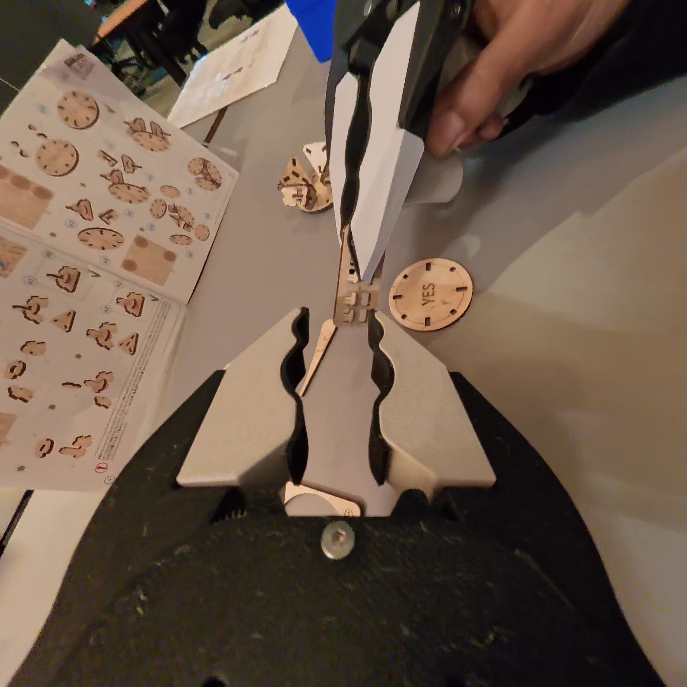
Input: The surface at (105, 111) vs the surface at (387, 99), which is nearer the lens?
(A) the surface at (105, 111) (B) the surface at (387, 99)
Output: B
Input: I'd like the distance from the camera to the surface at (559, 239).
(A) 79.4 centimetres (B) 36.4 centimetres (C) 16.7 centimetres
Output: C
Input: Of the surface at (154, 229) and the surface at (29, 261), is the latter farther from the camera?
(A) Yes (B) No
Output: B
Input: What's the depth of the surface at (523, 653) in this frame?
(A) 3.9 centimetres (B) 0.8 centimetres (C) 2.3 centimetres (D) 1.3 centimetres
Output: A
Input: How far off is the surface at (387, 99) from the surface at (559, 239)?
(A) 12.4 centimetres (B) 6.6 centimetres
Output: A
Input: Where along the depth axis is the surface at (647, 6), counting from the camera?
(A) 23.0 centimetres (B) 13.0 centimetres (C) 40.7 centimetres
Output: B
